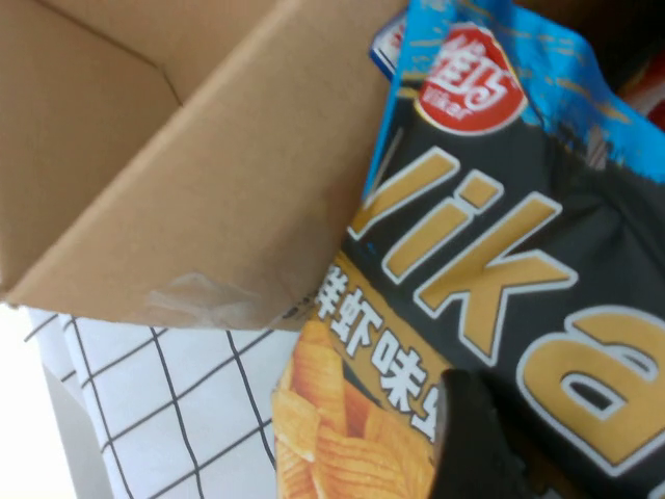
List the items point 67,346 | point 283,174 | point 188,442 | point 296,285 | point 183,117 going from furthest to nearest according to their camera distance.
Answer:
point 67,346, point 188,442, point 296,285, point 283,174, point 183,117

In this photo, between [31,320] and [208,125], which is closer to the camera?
[208,125]

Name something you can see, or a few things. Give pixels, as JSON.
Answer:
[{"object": "snack", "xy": [499, 239]}]

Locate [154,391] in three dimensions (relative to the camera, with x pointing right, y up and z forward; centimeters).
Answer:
(-10.1, -7.7, 36.5)

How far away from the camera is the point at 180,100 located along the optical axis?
361 mm

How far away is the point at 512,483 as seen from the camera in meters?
0.075

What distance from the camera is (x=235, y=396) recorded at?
331 mm

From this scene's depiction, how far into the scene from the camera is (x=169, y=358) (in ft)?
1.198

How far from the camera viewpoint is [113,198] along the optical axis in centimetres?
15.8

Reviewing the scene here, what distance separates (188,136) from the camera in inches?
6.06

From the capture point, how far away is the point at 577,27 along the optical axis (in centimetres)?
19.7

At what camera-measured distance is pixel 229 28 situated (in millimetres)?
349

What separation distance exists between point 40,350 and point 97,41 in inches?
8.80

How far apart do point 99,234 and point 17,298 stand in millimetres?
28

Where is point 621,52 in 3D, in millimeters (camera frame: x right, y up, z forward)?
(100, 70, 217)

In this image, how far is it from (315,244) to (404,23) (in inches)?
3.46

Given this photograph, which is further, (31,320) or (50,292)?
(31,320)

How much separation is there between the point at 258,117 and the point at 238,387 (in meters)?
0.203
